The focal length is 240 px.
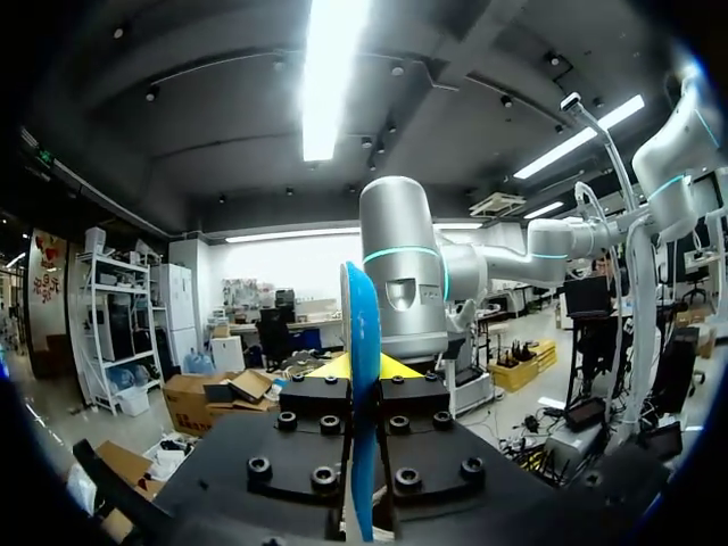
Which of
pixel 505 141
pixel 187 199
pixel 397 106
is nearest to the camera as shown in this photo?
pixel 397 106

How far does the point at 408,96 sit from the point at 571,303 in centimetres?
263.9

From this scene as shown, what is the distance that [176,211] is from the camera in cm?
351.1

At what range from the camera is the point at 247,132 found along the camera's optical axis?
8.570 ft

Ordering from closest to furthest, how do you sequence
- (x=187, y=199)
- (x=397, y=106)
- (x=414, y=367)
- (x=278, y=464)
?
1. (x=278, y=464)
2. (x=414, y=367)
3. (x=397, y=106)
4. (x=187, y=199)

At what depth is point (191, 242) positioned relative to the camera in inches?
155.79

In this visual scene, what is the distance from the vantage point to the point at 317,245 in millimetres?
5017

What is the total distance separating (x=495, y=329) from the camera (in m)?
2.874

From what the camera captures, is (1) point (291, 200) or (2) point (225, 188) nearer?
(2) point (225, 188)

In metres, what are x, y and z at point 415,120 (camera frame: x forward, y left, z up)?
(2.363, -0.569, 1.691)

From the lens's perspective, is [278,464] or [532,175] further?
[532,175]

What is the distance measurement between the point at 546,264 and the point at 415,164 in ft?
13.693

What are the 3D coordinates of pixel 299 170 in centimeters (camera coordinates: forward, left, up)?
(385.6, 116.2, 168.9)

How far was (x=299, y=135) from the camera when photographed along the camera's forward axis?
9.708ft

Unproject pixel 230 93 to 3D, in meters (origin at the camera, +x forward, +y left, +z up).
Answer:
(1.859, 1.533, 1.951)

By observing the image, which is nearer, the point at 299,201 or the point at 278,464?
the point at 278,464

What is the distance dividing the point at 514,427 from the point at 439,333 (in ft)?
5.778

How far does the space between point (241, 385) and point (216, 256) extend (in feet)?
14.094

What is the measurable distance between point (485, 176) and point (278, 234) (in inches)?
186.12

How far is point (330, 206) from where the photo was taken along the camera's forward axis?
4826 millimetres

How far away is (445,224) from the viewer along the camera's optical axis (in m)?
5.739

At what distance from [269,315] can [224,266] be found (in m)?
2.196

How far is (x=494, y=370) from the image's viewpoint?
195.2cm
